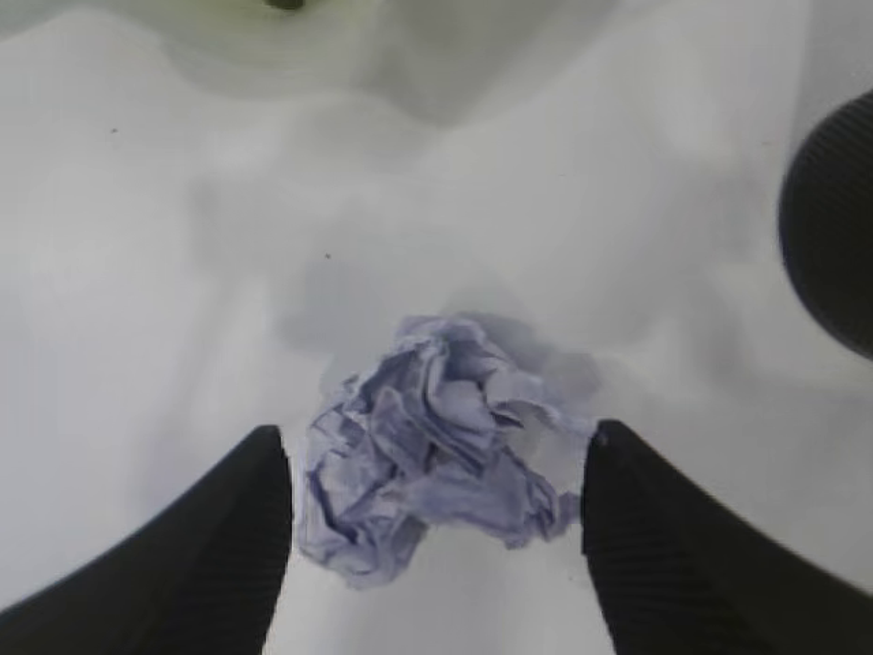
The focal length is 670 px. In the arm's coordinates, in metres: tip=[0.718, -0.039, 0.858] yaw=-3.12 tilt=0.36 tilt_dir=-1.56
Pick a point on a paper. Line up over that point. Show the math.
Paper: pixel (437, 466)
Where the gripper would land: (430, 411)
Gap right in the picture ≈ 0.002 m
Gap up in the picture ≈ -0.010 m
Picture right, in the arm's axes = (cos(yaw), sin(yaw)) = (cos(-3.12), sin(-3.12)) = (-1.000, -0.022)
Picture up, in the arm's axes = (-sin(yaw), cos(yaw)) = (0.022, -1.000)
Move = gap right × picture right + gap up × picture up = 0.002 × (-1.000, -0.022) + (-0.010) × (0.022, -1.000) = (-0.002, 0.010) m
Target = tip + move = (0.718, -0.039) + (-0.002, 0.010) = (0.716, -0.029) m
Distance to move = √((-0.002)² + 0.010²) = 0.010 m
Lined up before the move (within 0.02 m)? 0.010 < 0.02, so yes
